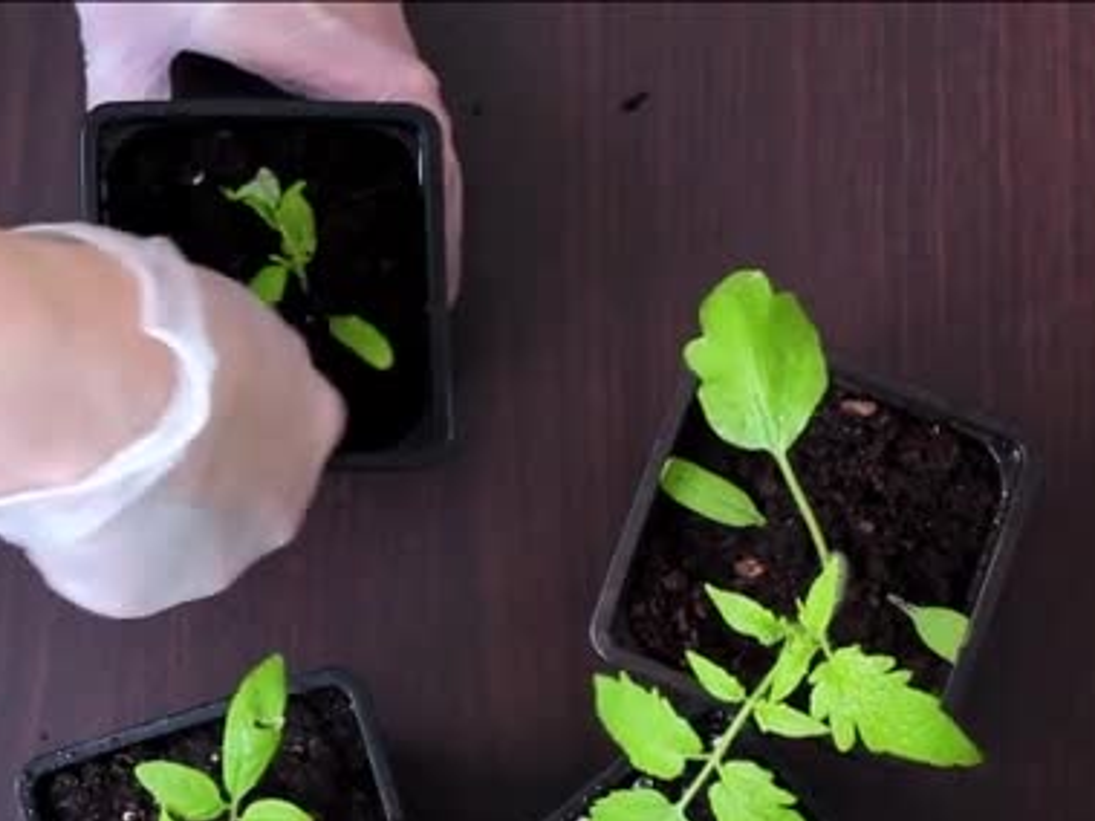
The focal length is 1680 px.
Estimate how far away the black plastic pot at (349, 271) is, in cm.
63.2
